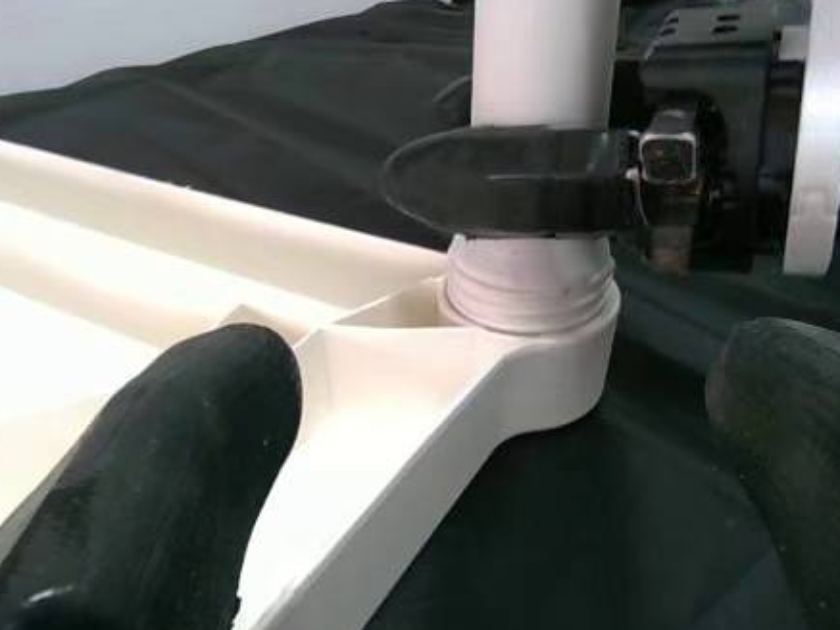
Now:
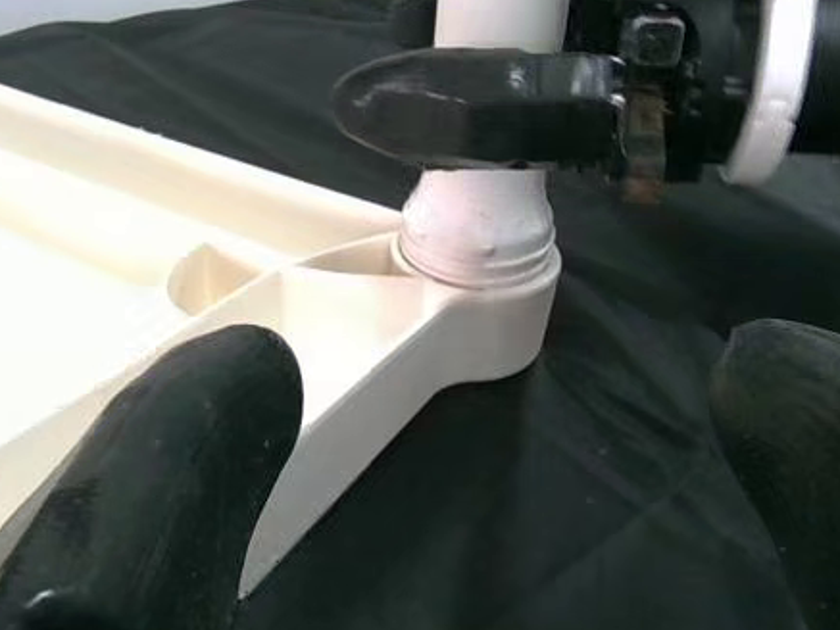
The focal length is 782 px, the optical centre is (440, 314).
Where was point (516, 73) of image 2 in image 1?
moved
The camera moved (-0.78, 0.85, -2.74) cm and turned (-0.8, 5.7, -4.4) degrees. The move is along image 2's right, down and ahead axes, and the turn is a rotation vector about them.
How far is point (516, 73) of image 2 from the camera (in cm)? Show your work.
Match in image 1: it moved, so can't triangulate
Depth by eye: about 16.7 cm
